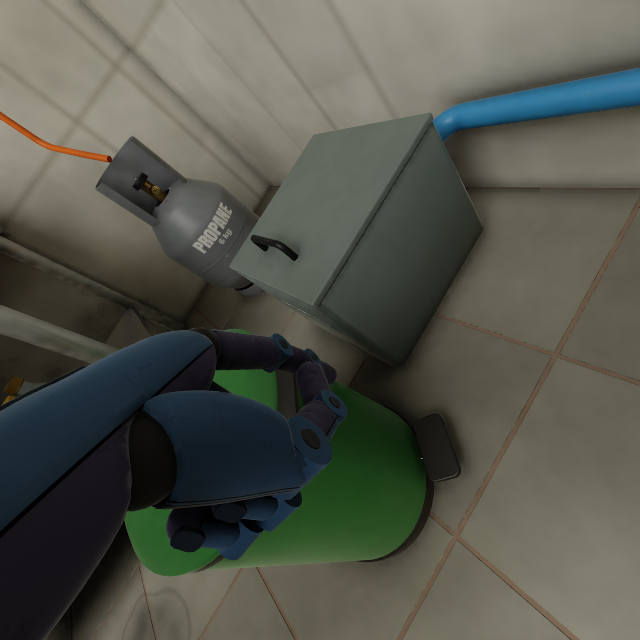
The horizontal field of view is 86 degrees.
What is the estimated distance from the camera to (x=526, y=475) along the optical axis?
46.2 cm

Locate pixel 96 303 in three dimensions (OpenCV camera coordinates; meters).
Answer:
(-0.774, -0.057, 1.176)

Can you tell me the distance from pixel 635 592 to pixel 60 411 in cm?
55.6

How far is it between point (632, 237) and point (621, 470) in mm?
337

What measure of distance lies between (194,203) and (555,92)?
0.765 meters

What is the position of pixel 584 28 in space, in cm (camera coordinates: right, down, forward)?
(30.6, -33.7, 39.3)

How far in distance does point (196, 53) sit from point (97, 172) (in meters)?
0.488

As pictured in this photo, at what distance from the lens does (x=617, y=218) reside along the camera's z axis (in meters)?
0.532

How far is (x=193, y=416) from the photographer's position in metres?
0.083

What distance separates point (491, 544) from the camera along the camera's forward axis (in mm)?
453

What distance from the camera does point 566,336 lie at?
506mm

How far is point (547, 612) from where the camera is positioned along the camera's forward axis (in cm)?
39.5

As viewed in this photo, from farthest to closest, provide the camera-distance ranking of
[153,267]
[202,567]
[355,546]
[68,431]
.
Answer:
[153,267] → [355,546] → [202,567] → [68,431]

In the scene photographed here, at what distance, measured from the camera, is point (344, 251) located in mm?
479

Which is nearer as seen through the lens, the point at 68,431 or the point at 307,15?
the point at 68,431

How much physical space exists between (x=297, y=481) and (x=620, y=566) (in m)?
0.484

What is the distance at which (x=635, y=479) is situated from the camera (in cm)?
39.7

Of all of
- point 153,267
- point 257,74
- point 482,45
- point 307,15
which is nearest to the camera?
point 482,45

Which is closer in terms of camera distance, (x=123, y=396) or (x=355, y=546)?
(x=123, y=396)

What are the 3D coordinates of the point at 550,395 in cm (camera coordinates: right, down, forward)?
(32.9, 10.8, 48.5)

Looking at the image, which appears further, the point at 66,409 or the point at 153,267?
the point at 153,267

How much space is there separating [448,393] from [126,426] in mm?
576

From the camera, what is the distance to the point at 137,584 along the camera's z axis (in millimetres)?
857
